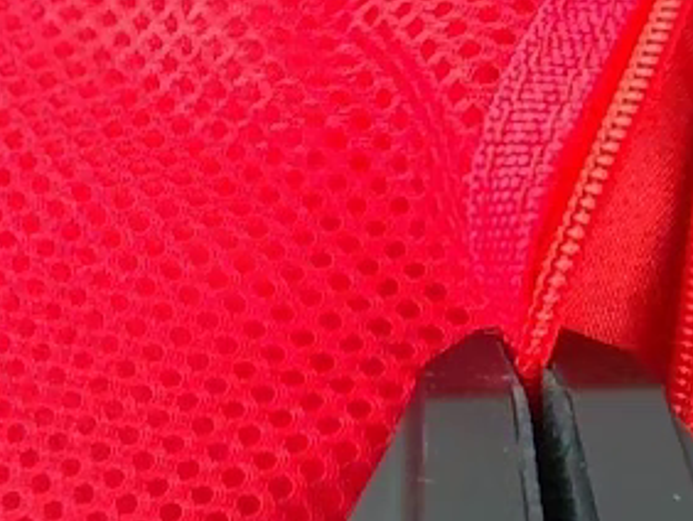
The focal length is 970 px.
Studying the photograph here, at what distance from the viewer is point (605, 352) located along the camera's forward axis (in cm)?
8.4

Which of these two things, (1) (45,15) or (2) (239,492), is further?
(1) (45,15)

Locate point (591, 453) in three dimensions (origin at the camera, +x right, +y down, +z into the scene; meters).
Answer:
(0.018, 0.014, 0.068)

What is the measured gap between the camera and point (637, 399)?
7.3cm

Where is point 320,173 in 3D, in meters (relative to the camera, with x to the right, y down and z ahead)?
(-0.003, -0.011, 0.118)

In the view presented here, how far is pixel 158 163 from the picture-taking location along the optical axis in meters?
0.127

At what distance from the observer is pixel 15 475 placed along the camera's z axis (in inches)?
4.65

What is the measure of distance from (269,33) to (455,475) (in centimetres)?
7.8

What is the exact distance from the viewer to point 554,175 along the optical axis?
0.096 metres

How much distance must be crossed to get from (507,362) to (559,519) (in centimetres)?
1.7

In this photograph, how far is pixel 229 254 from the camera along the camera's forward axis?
118 millimetres

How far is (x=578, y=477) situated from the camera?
0.068 meters

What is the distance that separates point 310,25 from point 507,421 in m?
0.071

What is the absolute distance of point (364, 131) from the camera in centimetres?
11.8

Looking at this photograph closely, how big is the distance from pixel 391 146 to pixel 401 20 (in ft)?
0.056

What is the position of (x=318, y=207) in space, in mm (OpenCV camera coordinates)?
(-3, -6, 117)

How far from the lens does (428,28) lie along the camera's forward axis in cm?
11.7

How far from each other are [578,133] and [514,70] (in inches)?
0.52

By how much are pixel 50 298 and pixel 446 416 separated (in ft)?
0.225
